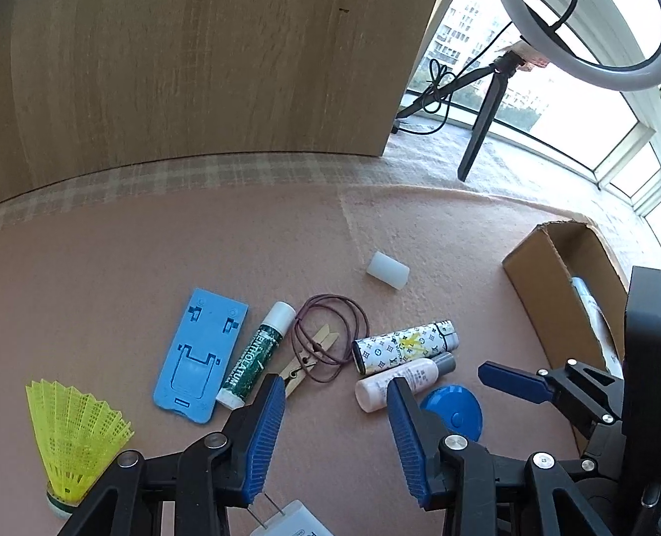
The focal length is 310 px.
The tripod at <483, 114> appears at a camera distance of 32.2 cm.
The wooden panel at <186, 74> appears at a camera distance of 19.5 cm.
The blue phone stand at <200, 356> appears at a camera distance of 16.0 cm.
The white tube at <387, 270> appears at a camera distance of 22.4 cm.
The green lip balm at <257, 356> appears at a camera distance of 16.1 cm.
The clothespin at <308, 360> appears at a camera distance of 17.2 cm.
